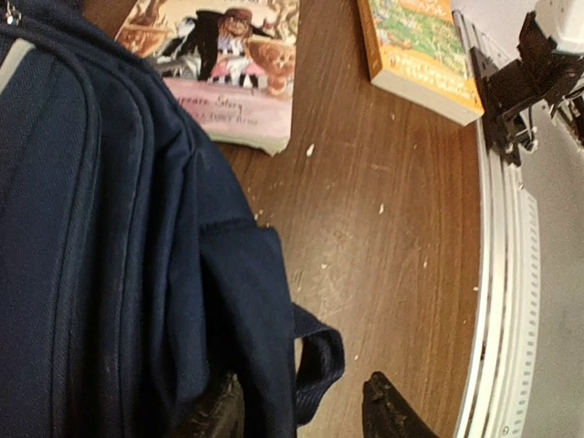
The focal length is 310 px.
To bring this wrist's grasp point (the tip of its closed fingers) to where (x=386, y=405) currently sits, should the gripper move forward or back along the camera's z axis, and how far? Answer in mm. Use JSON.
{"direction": "back", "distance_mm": 23}

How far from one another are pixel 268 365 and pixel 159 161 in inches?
3.49

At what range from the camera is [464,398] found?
0.674 ft

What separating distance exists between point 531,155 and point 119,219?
1.594ft

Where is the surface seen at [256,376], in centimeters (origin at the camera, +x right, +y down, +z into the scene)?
(-1.5, 5.2, 9.9)

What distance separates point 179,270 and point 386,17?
298 mm

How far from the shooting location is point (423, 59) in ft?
0.819

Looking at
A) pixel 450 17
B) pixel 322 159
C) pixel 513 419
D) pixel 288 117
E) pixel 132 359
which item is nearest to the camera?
pixel 132 359

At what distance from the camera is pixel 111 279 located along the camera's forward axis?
0.087m

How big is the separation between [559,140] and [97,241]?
71.1cm

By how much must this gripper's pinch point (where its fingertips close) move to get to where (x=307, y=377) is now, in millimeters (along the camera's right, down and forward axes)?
(3, 28, 61)

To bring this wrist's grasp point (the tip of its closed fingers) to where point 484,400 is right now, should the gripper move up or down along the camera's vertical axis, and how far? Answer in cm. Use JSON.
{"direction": "down", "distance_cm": 10.3}

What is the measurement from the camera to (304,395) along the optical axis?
151 millimetres

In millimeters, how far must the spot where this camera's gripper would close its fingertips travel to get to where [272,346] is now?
19

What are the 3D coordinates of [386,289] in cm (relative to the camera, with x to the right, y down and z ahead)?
(5.8, 4.1, 19.8)

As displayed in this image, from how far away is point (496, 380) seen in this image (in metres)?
0.224

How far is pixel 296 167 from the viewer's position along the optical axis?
19.3 cm

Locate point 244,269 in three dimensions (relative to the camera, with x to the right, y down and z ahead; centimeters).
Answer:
(-2.1, 1.5, 11.2)

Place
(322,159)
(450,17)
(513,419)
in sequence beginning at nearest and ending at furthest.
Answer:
1. (322,159)
2. (513,419)
3. (450,17)

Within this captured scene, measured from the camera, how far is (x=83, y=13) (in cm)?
15.5

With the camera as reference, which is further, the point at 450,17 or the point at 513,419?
the point at 450,17

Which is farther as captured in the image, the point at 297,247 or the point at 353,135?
the point at 353,135

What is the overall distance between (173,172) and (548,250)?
0.428 meters

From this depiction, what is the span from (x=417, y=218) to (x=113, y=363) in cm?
21.4

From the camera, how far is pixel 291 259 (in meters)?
0.177

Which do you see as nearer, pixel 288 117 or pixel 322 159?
pixel 288 117

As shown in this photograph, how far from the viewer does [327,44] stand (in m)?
0.234
